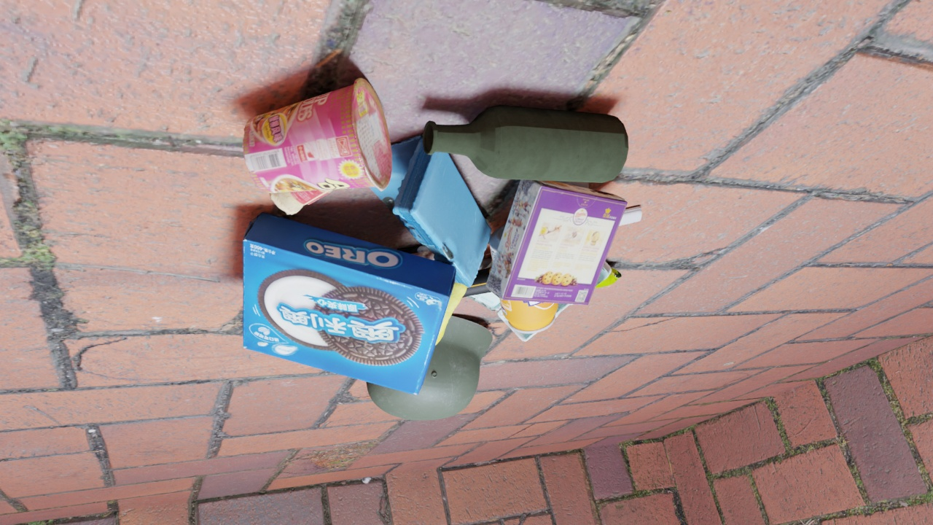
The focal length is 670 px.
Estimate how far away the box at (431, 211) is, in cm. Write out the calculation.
Edges: (391, 147), (484, 253)
True size parallel to the image plane ≈ 16.3 cm
Size in the image = √((484 − 391)² + (253 − 147)²) = 141 px
Depth = focal length × true size / size in the image = 670 × 16.3 / 141 = 77.5 cm
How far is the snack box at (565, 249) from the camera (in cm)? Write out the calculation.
Edges: (572, 184), (530, 302)
True size parallel to the image plane ≈ 15.3 cm
Size in the image = √((572 − 530)² + (302 − 184)²) = 125 px
Depth = focal length × true size / size in the image = 670 × 15.3 / 125 = 82.0 cm
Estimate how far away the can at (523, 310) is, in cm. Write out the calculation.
Edges: (489, 240), (550, 324)
True size parallel to the image plane ≈ 14.0 cm
Size in the image = √((550 − 489)² + (324 − 240)²) = 104 px
Depth = focal length × true size / size in the image = 670 × 14.0 / 104 = 90.2 cm
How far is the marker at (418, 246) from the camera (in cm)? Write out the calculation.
Edges: (398, 248), (491, 248)
True size parallel to the image plane ≈ 12.7 cm
Size in the image = 491 − 398 = 93 px
Depth = focal length × true size / size in the image = 670 × 12.7 / 93 = 91.5 cm
